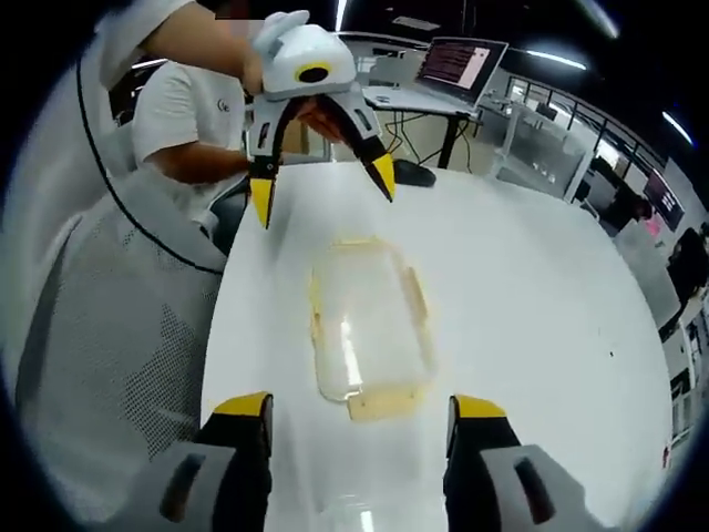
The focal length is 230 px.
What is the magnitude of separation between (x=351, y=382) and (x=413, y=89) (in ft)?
2.770

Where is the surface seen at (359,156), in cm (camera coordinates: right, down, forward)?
(0.4, -12.2, 20.7)

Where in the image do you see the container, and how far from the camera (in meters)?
(366, 327), 0.225 meters

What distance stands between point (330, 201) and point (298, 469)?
1.146 feet

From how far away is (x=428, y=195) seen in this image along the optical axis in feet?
1.267

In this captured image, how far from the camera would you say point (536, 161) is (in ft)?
2.465

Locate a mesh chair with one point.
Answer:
(122, 333)

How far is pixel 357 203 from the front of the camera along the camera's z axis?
351mm

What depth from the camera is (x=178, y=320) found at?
0.200 metres

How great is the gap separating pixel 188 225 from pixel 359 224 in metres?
0.230

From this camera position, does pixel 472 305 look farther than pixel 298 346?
Yes

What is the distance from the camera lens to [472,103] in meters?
0.375

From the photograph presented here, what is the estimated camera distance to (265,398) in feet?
0.308

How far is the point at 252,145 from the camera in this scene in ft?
0.578

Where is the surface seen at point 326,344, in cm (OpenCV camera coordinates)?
(-2.7, 5.9, 21.2)

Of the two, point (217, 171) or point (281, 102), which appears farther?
point (217, 171)

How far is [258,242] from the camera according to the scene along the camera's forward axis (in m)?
0.288

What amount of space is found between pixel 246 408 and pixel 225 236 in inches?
19.70

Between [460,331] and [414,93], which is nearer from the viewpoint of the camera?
[460,331]
